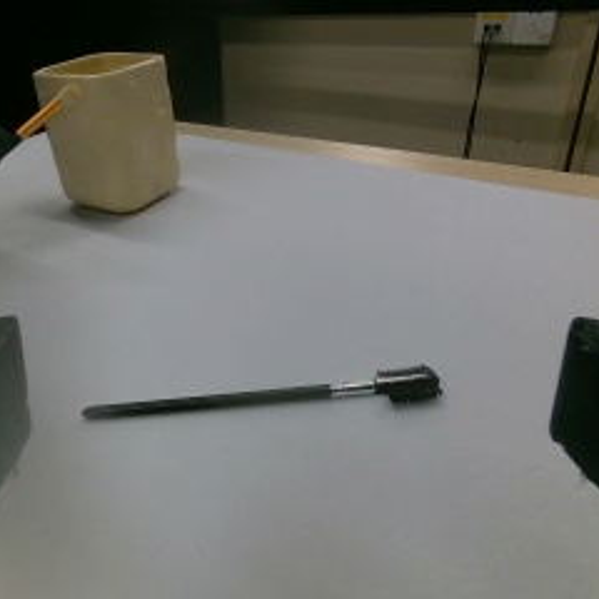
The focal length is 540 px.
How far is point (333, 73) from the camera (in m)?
1.546
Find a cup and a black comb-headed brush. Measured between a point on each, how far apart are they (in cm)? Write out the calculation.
Cup: pixel (113, 131), depth ≈ 40.1 cm
Black comb-headed brush: pixel (410, 385), depth ≈ 24.1 cm
Offset across the image ≈ 23.5 cm
Depth offset = 40.1 - 24.1 = 16.0 cm
Total distance = √(offset across the image² + depth offset²) = √(23.5² + 16.0²) = 28.4 cm
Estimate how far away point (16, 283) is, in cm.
36.3
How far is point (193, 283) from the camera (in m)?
0.343
